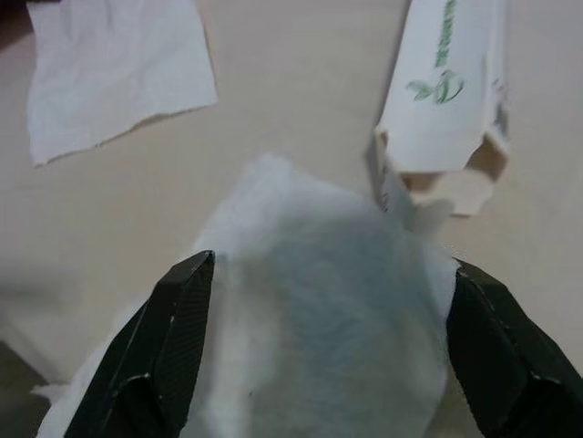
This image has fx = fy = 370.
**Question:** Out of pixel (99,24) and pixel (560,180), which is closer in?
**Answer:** pixel (560,180)

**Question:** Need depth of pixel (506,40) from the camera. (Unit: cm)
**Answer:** 15

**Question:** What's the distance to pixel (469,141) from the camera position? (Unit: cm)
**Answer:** 11

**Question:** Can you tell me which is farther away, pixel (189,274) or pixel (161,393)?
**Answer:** pixel (189,274)

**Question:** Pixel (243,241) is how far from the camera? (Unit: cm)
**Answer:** 13

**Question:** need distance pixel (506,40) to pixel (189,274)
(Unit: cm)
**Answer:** 15

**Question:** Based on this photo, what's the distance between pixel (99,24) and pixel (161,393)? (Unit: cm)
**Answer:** 21

